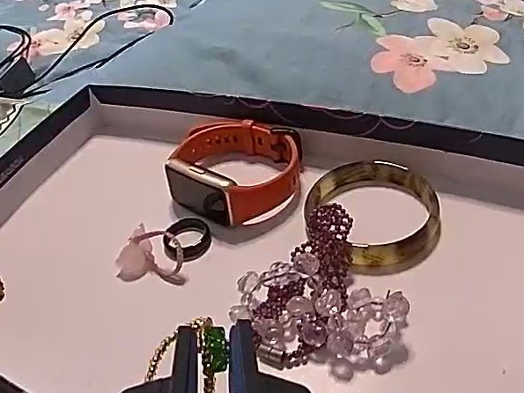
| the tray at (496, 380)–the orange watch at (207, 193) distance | 15.0 centimeters |
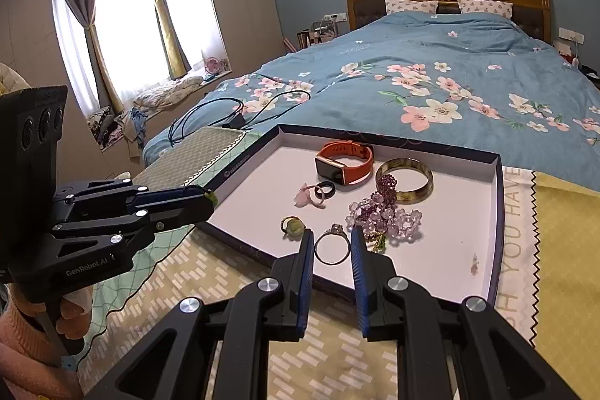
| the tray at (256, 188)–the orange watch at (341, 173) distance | 11.0 centimeters |
